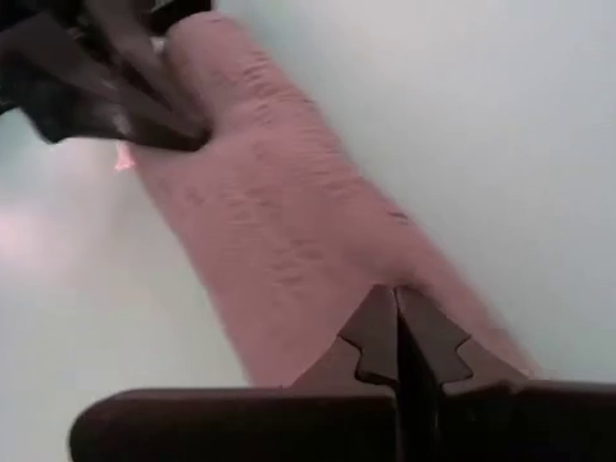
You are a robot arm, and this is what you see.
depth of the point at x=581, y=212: 16.2 cm
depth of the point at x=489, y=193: 19.0 cm
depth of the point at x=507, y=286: 16.6 cm
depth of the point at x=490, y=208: 18.6 cm
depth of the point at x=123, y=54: 20.9 cm
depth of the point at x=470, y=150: 20.6 cm
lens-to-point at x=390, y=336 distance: 7.4 cm
